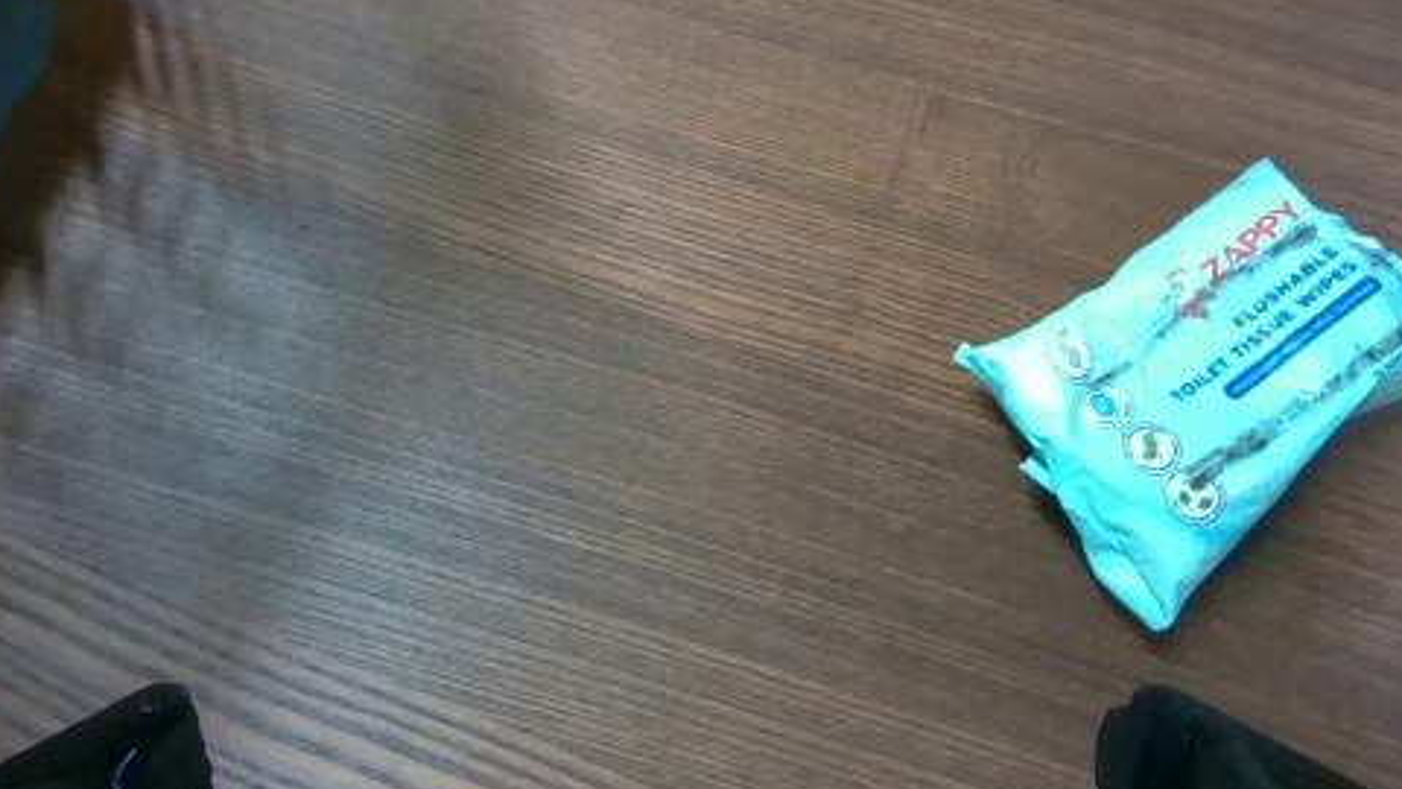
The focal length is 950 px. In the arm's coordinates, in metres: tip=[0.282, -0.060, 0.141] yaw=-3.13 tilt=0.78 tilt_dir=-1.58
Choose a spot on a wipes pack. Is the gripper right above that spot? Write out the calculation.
Wipes pack: at (1266, 325)
Spot straight below the gripper: (650, 730)
Error right in the image ≈ 0.157 m
Error up in the image ≈ 0.099 m
Image right, in the arm's axes = (cos(yaw), sin(yaw)) = (cos(-3.13), sin(-3.13)) = (-1.000, -0.012)
Image up, in the arm's axes = (-sin(yaw), cos(yaw)) = (0.012, -1.000)
Move = error right · image right + error up · image up = 0.157 · (-1.000, -0.012) + 0.099 · (0.012, -1.000) = (-0.156, -0.101) m
New position = tip + move = (0.282, -0.060) + (-0.156, -0.101) = (0.126, -0.161) m
Length of the move = √((-0.156)² + (-0.101)²) = 0.186 m
Lined up (within 0.02 m)? 0.186 ≥ 0.02, so no
